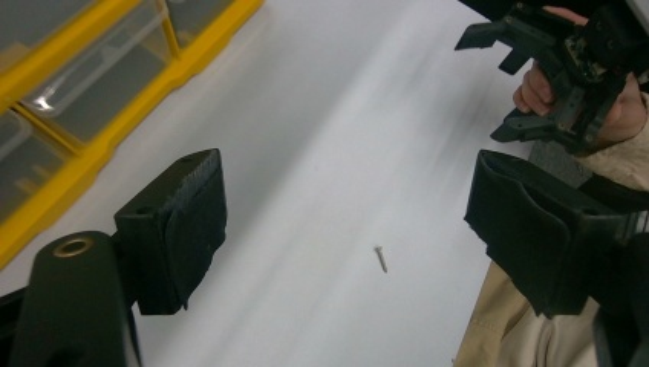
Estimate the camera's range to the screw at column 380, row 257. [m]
Around 0.320m
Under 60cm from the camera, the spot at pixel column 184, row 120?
Yes
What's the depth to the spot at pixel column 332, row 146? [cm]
Around 34.7cm
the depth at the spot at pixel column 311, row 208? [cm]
Around 32.2cm
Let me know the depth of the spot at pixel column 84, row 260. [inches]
Around 2.5in
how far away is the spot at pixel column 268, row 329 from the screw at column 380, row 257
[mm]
Around 120mm
